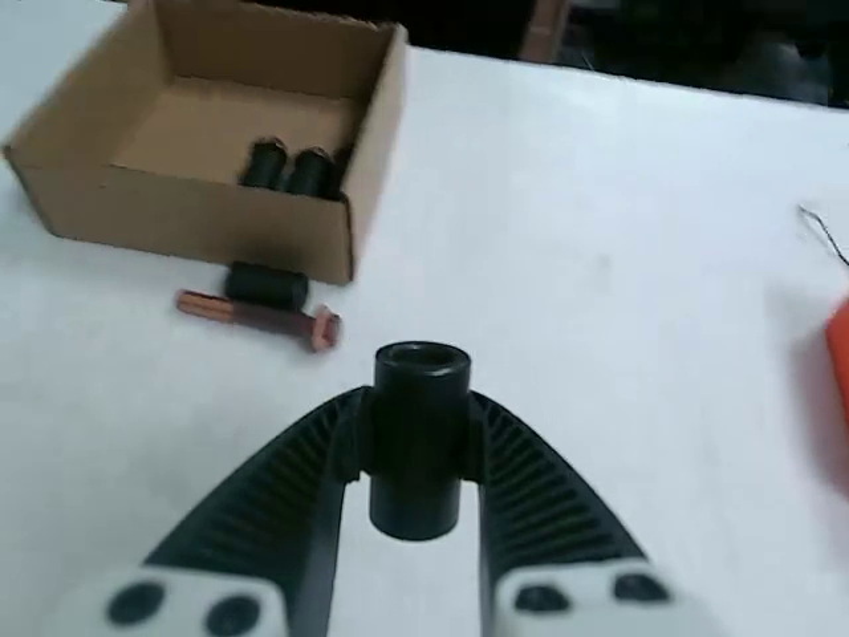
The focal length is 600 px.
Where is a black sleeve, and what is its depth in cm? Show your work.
Position in the image: (418, 430)
Opposite edges: (423, 341), (423, 540)
Apparent span = 540 - 341 = 199 px
True span ~ 4.5 cm
Depth = focal length * true span / apparent span = 600 * 4.5 / 199 = 13.6 cm
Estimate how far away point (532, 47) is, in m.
1.15
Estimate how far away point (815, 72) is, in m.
1.84
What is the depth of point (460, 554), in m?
0.21
